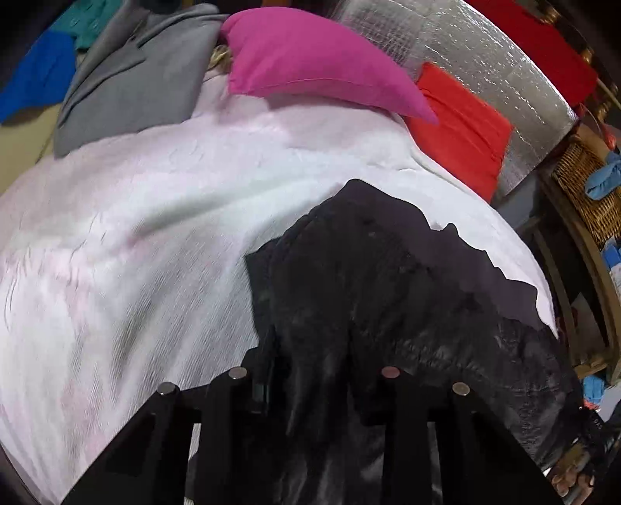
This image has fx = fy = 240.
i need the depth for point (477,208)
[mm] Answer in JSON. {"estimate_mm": 467}
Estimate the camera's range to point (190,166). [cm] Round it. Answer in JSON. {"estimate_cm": 24}
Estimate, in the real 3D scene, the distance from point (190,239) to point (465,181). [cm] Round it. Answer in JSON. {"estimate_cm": 74}
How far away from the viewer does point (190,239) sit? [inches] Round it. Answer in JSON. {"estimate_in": 7}
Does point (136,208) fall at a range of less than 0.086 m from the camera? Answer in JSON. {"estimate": false}
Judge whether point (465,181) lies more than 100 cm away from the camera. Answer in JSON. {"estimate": false}
